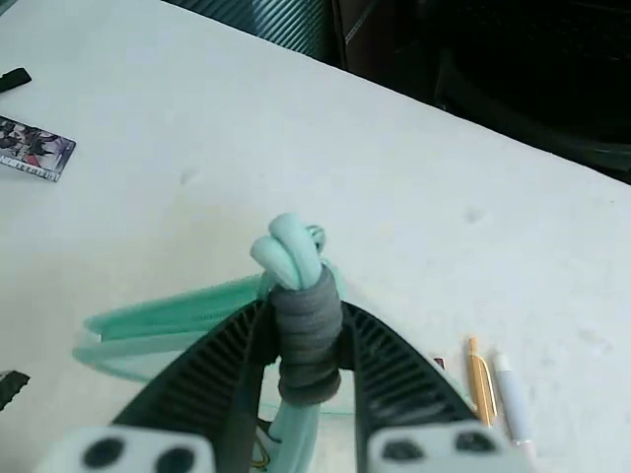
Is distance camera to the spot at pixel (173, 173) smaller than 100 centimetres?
Yes

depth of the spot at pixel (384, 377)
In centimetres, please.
Roughly 9.8 centimetres

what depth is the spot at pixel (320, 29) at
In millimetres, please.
Roughly 1048 millimetres

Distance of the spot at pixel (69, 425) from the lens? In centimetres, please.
Roughly 33.7 centimetres

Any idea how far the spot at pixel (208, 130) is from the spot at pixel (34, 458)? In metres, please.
Roughly 0.319 metres

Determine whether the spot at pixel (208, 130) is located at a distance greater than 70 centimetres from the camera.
No

